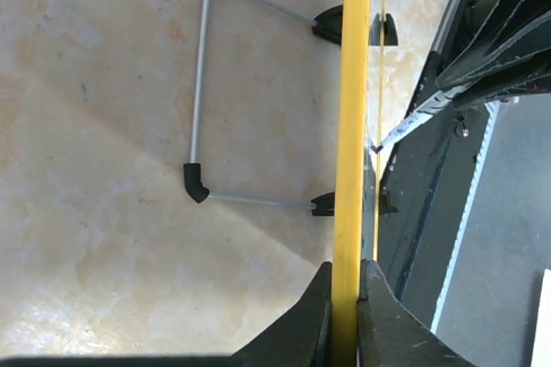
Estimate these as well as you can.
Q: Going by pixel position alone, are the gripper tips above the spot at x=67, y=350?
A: yes
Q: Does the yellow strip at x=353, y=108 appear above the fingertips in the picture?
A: yes
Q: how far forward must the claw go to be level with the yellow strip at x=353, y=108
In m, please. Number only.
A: 0.01
